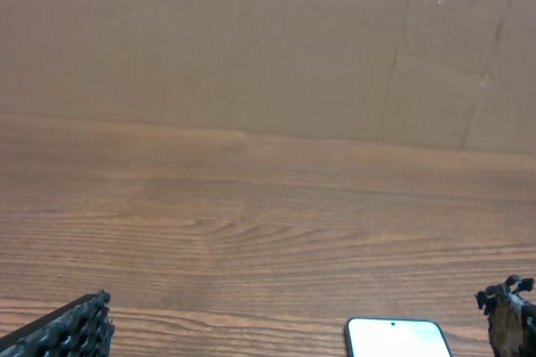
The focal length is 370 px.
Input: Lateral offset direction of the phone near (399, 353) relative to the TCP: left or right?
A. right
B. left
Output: A.
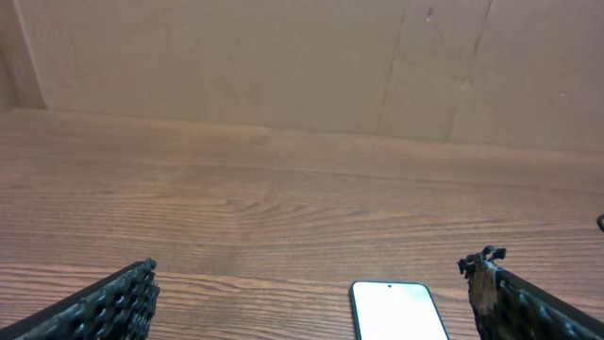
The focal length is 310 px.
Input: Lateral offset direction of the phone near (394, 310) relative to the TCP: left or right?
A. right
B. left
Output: A.
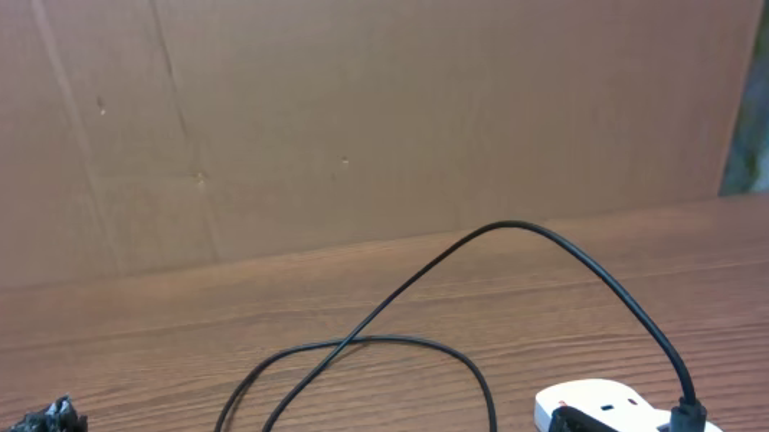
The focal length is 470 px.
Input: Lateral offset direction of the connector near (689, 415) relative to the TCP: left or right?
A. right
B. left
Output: A.
